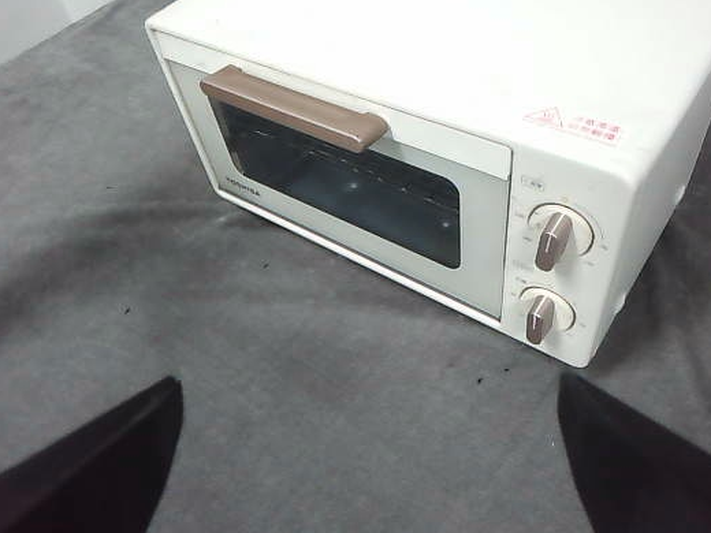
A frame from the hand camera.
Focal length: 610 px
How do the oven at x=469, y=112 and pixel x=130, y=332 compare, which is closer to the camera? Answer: the oven at x=469, y=112
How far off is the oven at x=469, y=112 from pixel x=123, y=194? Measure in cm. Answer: 43cm
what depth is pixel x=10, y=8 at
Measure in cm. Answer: 132cm
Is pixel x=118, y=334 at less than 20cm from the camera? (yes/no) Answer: no
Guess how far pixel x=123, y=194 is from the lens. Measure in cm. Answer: 64cm
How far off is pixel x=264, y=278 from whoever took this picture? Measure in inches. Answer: 21in
